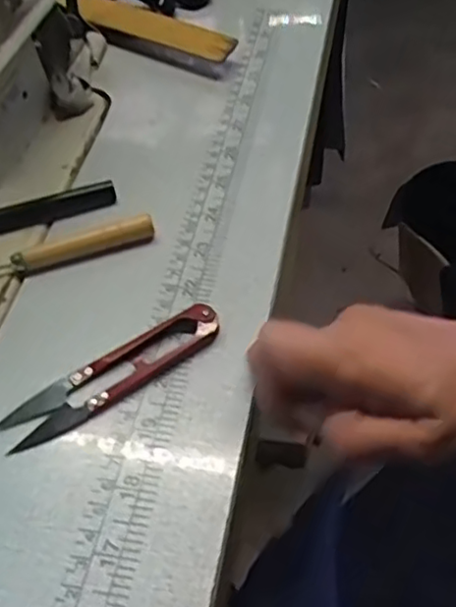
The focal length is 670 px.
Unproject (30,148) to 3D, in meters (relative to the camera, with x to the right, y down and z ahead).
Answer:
(-0.118, -0.093, 0.405)

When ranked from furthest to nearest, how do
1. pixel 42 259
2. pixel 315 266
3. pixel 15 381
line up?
pixel 315 266 > pixel 42 259 > pixel 15 381

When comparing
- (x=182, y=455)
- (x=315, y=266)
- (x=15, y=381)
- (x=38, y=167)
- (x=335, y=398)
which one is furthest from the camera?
(x=315, y=266)

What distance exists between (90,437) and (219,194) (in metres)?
0.151

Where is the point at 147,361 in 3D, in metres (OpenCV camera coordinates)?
(-0.036, 0.026, 0.304)

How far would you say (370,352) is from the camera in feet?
0.812

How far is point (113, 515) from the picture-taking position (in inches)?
10.36

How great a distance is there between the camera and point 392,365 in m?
0.246

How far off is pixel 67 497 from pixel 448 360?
6.24 inches

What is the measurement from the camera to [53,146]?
1.317 feet

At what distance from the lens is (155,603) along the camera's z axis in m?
0.242

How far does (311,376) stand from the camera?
0.248 meters

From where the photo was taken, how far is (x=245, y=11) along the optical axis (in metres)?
0.477

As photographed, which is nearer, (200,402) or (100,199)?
(200,402)

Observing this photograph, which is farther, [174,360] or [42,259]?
[42,259]

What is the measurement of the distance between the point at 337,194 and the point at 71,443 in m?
1.097

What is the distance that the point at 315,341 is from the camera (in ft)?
0.812

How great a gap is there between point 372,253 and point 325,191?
16.1cm

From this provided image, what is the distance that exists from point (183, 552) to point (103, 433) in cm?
6.1

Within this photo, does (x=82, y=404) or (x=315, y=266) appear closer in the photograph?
(x=82, y=404)

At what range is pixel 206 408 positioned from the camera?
0.288 m

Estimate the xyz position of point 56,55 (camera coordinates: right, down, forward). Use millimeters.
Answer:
(-108, -157, 423)

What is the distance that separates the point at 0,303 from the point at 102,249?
0.055m
